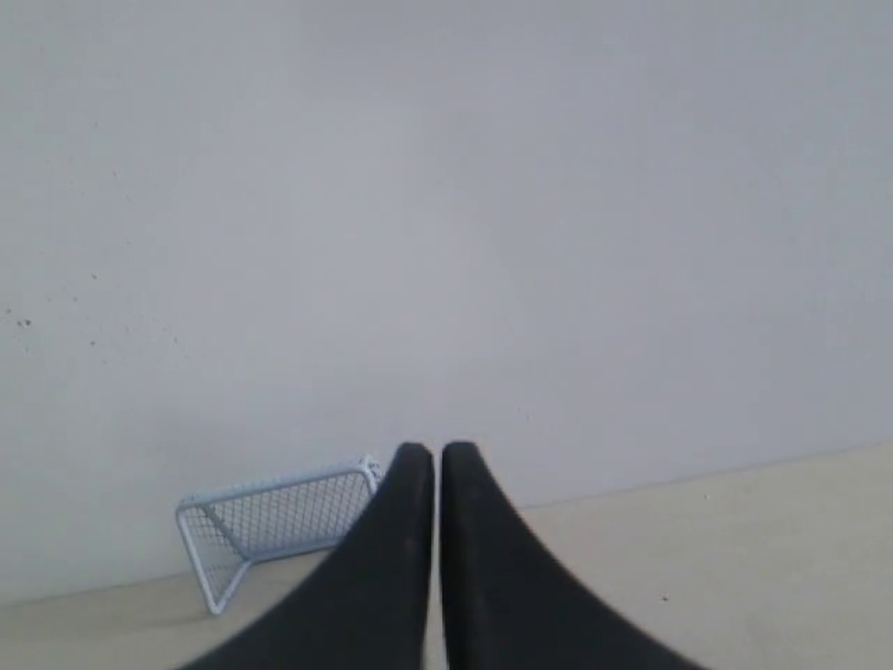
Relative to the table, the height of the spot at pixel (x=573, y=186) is 32.2cm.
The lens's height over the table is 38.7cm.
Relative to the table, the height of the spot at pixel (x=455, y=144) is 38.6cm.
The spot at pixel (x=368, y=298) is 26.4cm above the table.
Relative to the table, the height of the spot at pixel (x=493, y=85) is 42.6cm.
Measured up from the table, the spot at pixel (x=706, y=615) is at 0.0cm.
